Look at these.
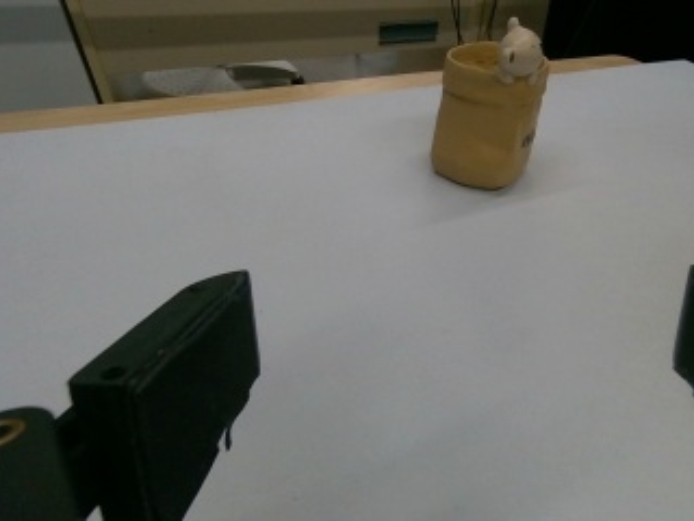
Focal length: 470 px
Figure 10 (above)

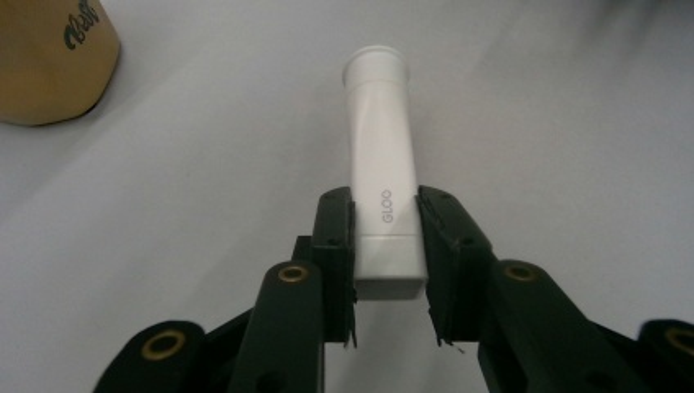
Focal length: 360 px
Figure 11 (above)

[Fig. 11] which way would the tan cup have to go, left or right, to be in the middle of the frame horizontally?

right

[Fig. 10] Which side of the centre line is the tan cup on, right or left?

right

